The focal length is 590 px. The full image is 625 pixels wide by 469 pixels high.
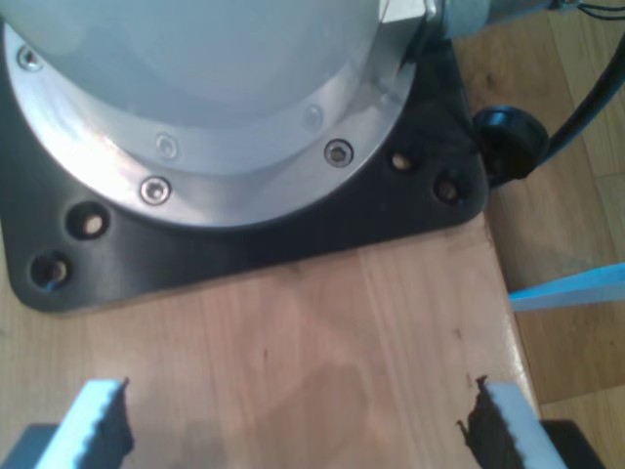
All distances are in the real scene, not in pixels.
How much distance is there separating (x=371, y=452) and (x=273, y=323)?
0.159ft

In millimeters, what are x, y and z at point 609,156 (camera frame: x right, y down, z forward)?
(470, -130, 953)

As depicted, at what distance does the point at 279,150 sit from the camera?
0.423 feet

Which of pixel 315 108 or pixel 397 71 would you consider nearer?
pixel 315 108

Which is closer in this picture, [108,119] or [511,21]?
[108,119]

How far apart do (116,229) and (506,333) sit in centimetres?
12.4

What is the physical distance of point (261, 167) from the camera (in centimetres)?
13.7

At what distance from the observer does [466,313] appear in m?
0.187

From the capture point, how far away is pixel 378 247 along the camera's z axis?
0.618ft

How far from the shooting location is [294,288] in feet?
0.607

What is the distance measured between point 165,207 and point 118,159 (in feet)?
0.058

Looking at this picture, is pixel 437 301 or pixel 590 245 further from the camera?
pixel 590 245

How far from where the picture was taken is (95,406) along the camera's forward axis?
0.115m

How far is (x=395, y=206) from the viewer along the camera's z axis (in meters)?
0.185

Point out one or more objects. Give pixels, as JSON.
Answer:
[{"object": "black cable", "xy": [586, 106]}]

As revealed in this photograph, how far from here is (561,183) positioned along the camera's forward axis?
3.091ft

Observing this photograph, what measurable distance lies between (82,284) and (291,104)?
0.337 feet

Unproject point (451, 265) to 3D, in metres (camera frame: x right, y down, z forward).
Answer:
(0.044, 0.008, 0.189)
